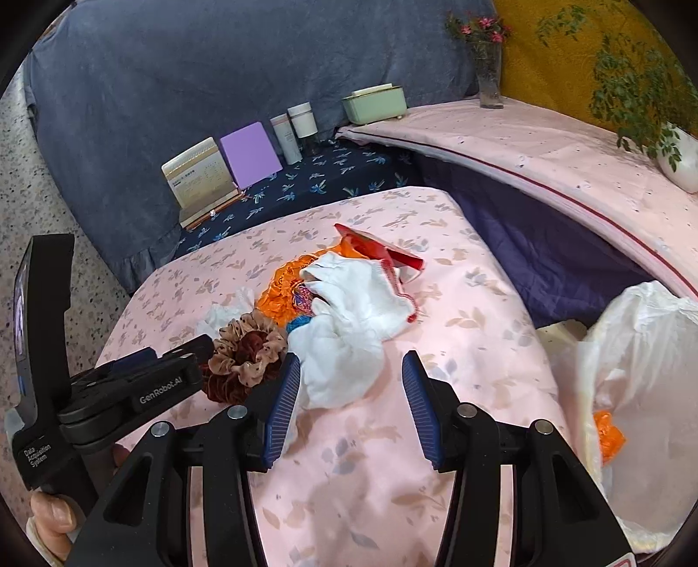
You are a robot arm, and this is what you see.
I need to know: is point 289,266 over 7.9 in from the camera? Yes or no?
yes
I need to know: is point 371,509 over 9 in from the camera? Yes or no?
no
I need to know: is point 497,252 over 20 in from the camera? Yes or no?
yes
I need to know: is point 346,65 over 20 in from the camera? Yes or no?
yes
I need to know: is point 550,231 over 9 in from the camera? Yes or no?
yes
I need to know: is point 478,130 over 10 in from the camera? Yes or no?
yes
